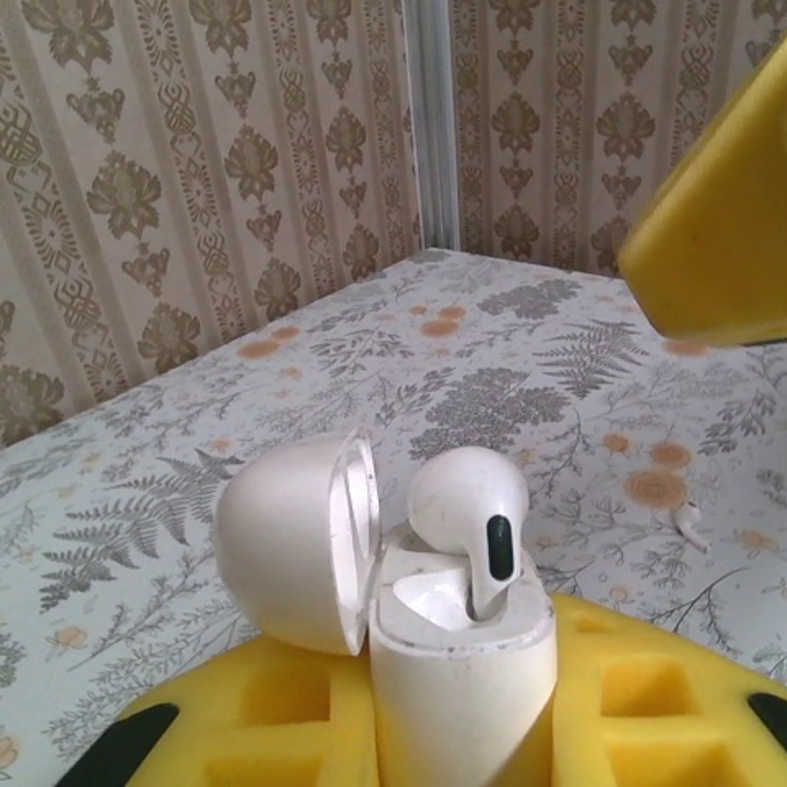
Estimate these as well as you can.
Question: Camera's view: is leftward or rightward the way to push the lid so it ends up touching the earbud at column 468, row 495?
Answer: rightward

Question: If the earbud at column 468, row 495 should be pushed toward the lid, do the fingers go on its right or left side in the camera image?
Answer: right

